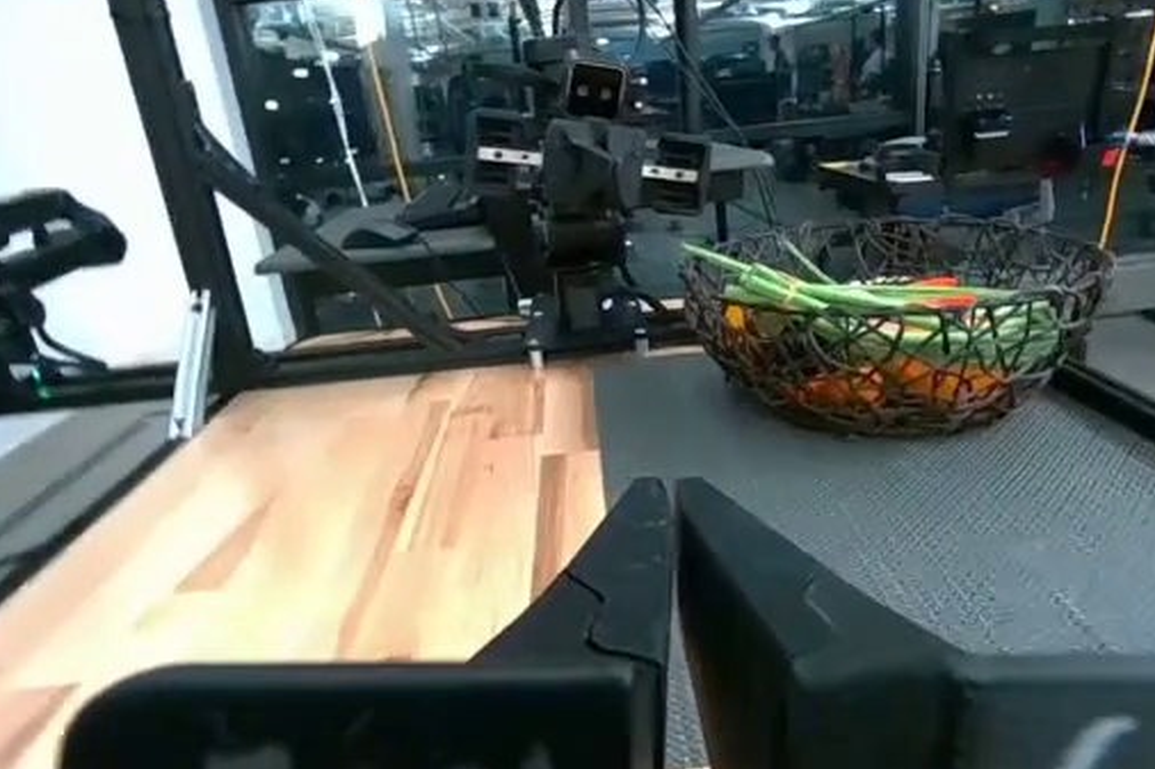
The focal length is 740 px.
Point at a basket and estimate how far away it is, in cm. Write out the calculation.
Position in the image: (916, 370)
Edges: (696, 333), (1089, 321)
Apparent size = sqrt((1089 - 696)**2 + (333 - 321)**2) = 393 px
Real size ~ 26.2 cm
Distance from the camera = focal length * real size / apparent size = 740 * 26.2 / 393 = 49.3 cm
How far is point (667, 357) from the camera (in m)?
0.73
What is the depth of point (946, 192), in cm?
228.6
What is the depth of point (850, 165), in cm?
271.5
